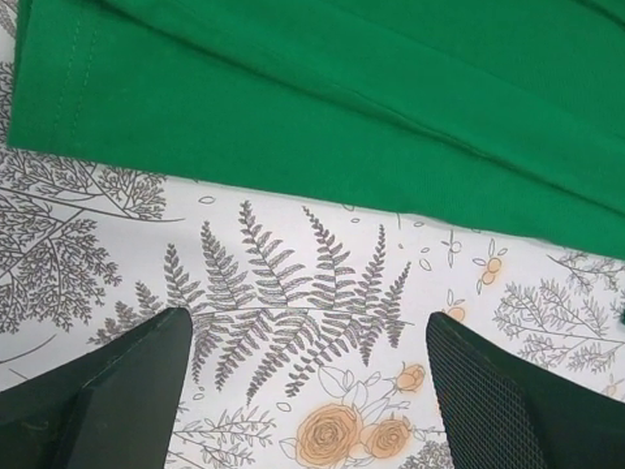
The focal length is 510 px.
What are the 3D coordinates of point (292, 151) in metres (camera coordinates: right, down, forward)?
(-0.009, -0.036, 0.225)

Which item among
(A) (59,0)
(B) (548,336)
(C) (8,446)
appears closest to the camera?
(C) (8,446)

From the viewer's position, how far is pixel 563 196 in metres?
0.291

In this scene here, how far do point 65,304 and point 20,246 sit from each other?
0.095 feet

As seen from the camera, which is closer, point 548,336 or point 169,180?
point 169,180

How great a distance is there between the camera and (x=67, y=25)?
0.582ft

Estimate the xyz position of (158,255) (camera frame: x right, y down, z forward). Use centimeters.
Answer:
(-6.6, 0.9, 21.7)

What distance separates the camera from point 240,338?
24.1cm

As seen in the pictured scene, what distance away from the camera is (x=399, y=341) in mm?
279

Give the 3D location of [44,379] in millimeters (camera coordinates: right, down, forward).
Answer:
(-48, 26, 89)

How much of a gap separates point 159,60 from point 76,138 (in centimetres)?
4.2

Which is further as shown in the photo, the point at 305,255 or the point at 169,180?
the point at 305,255

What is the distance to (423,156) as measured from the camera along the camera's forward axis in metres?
0.250

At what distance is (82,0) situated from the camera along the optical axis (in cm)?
17.7

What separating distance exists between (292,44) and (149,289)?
0.391 ft

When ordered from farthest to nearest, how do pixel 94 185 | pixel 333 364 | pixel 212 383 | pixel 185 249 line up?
pixel 333 364, pixel 212 383, pixel 185 249, pixel 94 185

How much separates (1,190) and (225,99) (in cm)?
9.1

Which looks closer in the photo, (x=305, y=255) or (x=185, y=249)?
(x=185, y=249)

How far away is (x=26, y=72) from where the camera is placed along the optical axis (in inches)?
6.78

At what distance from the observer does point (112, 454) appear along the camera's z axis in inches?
3.57

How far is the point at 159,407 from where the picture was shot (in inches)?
4.65

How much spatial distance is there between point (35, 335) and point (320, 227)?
0.131m

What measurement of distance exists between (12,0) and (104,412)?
0.519 ft
